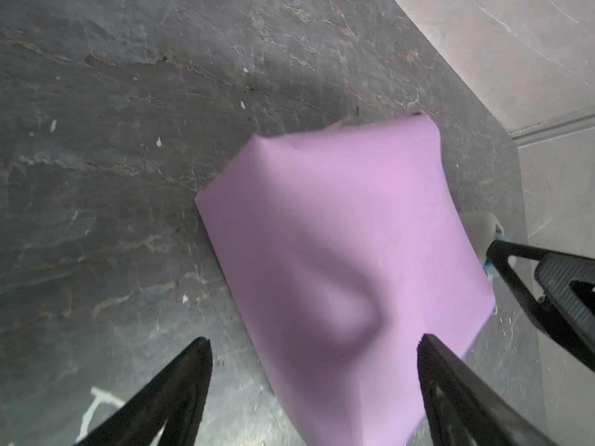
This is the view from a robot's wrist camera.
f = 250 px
I wonder if point x=565, y=390 is further away from the camera than point x=583, y=277. (yes/no) Answer: Yes.
Find the depth of point x=183, y=183. (Unit: cm) A rough figure will do. Number only. Answer: 14
Determine the distance from point x=583, y=277 to point x=384, y=175. (Unit: cm) A rough figure will do. Number only. Answer: 12
Estimate how far from the lens point x=384, y=175 is. (Unit: cm) A rough figure will do. Number only. Answer: 11
Estimate how far point x=565, y=390 lies from point x=75, y=285 in the physical scene. (Unit: cm) A rough figure will do. Number only. Answer: 85
Compare point x=497, y=319 with point x=591, y=235: which one is closer to the camera? Answer: point x=497, y=319
What depth would a depth sensor at the camera report for point x=75, y=285 (cm)? A rough figure will do. Number only. Answer: 12
I want to know how far point x=183, y=183 is from point x=497, y=319. (Unit: cm) A rough figure will do. Number only. Answer: 50
